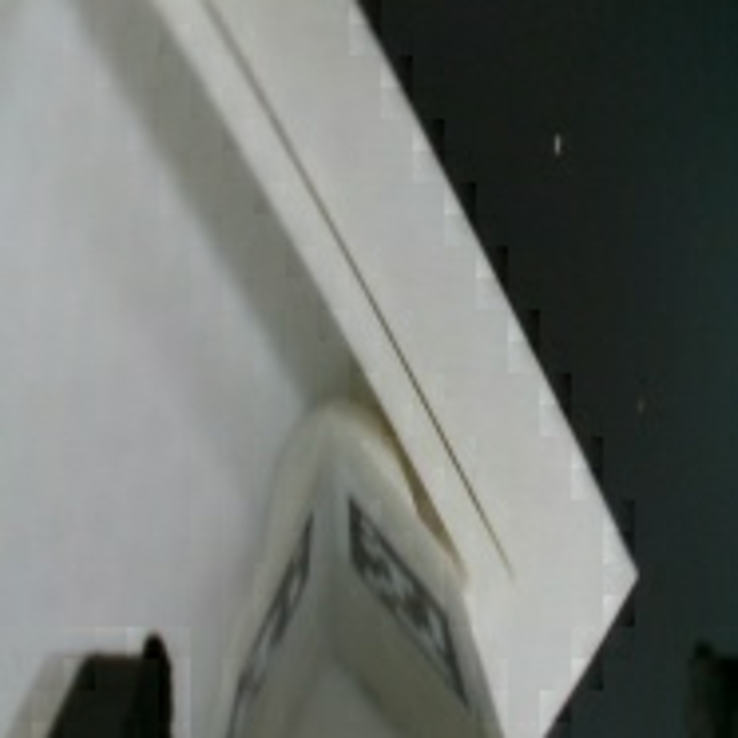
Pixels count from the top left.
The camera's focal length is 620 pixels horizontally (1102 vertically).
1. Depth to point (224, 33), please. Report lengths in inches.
4.6 inches
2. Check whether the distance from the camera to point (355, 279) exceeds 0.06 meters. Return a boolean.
true
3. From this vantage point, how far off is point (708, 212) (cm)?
16.0 centimeters
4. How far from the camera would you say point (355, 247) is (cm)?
12.3 centimeters
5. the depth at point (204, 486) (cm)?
15.0 centimeters
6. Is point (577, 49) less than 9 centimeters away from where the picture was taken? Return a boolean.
false
